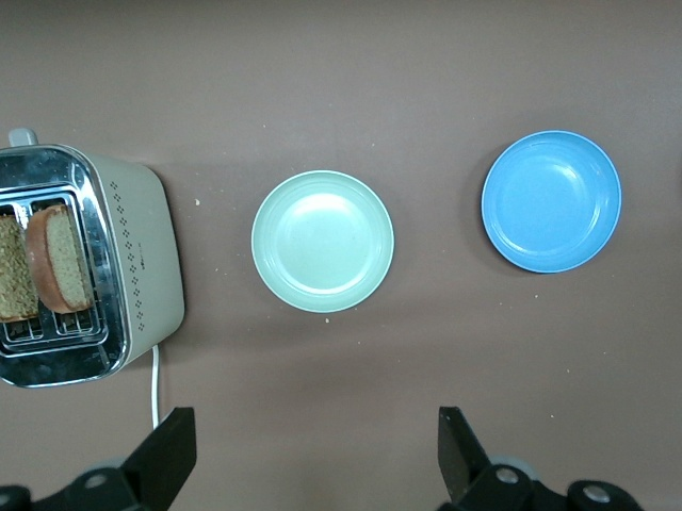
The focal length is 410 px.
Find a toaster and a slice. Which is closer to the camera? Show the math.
Toaster: pixel (114, 197), depth ≈ 43.7 cm
Slice: pixel (53, 245), depth ≈ 38.6 cm
Depths: 38.6 < 43.7
Closer to the camera: slice
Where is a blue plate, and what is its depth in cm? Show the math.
Position in the image: (550, 204)
Edges: (551, 131), (551, 272)
Apparent size = 272 - 131 = 141 px
True size ≈ 19.5 cm
Distance = focal length * true size / apparent size = 410 * 19.5 / 141 = 56.7 cm
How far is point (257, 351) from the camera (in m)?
0.61
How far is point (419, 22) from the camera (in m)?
0.56
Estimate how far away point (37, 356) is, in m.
0.43
